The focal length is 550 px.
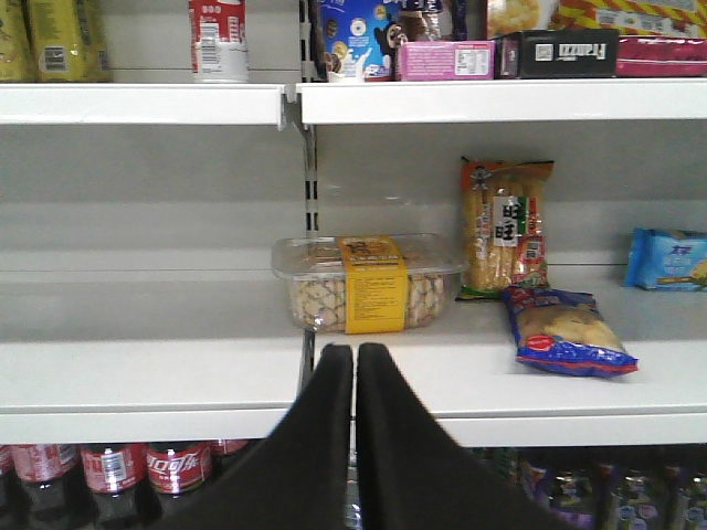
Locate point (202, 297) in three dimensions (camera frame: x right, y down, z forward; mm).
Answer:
(-214, 70, 790)

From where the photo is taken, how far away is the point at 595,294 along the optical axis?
0.784 m

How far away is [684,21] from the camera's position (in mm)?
617

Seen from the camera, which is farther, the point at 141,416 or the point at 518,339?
the point at 518,339

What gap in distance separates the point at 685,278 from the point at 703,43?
0.388 meters

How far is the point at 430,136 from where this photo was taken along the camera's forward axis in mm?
786

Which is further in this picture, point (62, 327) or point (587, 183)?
point (587, 183)

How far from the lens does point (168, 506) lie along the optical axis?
27.18 inches

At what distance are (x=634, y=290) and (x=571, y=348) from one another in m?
0.295

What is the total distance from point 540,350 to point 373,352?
50.0cm

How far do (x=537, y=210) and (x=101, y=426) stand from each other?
0.587 m

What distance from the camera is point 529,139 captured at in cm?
79.3

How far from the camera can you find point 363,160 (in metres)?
0.794

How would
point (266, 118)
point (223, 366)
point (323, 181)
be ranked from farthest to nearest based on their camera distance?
point (323, 181)
point (223, 366)
point (266, 118)

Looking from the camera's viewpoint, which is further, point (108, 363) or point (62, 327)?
point (62, 327)

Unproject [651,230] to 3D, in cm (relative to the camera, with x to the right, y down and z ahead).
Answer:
(42.7, -2.7, 78.5)

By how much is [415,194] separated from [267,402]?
40.1 cm

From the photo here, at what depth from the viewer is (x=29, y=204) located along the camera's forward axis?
81.0 centimetres

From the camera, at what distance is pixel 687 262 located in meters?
0.766

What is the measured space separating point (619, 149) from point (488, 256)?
0.258m

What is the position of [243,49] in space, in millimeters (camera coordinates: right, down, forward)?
(-99, -183, 503)

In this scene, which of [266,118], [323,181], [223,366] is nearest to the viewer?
[266,118]

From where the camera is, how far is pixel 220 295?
0.799 m
